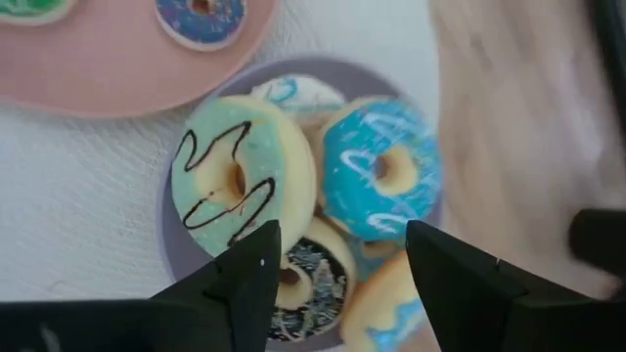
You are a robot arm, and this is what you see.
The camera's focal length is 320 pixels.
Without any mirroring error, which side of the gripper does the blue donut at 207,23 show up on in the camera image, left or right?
Left
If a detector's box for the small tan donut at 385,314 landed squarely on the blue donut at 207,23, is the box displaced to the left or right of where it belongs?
Left
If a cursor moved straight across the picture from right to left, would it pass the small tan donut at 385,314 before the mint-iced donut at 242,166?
Yes
